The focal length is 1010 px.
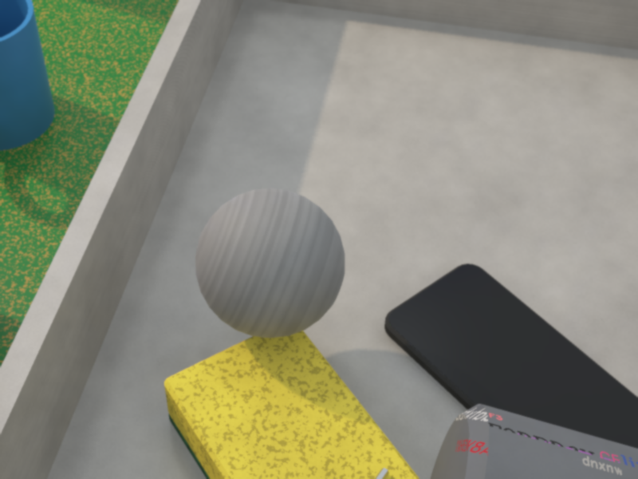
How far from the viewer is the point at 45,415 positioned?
46.8 centimetres

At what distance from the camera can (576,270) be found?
1.915ft

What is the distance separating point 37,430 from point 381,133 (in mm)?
305

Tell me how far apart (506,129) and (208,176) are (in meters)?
0.199

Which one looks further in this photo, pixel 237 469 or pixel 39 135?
pixel 39 135

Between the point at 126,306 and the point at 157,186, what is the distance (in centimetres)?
8.1

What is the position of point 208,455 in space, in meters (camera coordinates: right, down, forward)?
(-0.051, 0.099, 0.461)

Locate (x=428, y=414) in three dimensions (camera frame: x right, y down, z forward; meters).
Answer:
(0.056, 0.089, 0.514)

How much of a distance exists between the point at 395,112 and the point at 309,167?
0.079 metres

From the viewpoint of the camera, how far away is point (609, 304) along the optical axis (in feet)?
1.861

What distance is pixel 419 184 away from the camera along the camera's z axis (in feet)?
2.059

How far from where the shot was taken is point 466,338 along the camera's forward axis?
538mm

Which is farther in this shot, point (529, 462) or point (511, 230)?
point (511, 230)

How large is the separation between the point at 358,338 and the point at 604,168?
0.212 metres

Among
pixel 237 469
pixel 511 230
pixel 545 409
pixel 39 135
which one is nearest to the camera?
pixel 237 469

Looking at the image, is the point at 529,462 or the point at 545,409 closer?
the point at 529,462

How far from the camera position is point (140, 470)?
48.8cm

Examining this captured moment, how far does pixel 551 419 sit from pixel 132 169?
0.835ft

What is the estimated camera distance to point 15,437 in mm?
434

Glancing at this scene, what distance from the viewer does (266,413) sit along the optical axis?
0.472m

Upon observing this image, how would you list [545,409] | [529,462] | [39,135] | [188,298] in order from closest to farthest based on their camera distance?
[529,462]
[545,409]
[188,298]
[39,135]

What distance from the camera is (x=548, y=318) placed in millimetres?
559

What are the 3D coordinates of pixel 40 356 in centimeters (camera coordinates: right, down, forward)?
(-12.4, 5.2, 44.9)
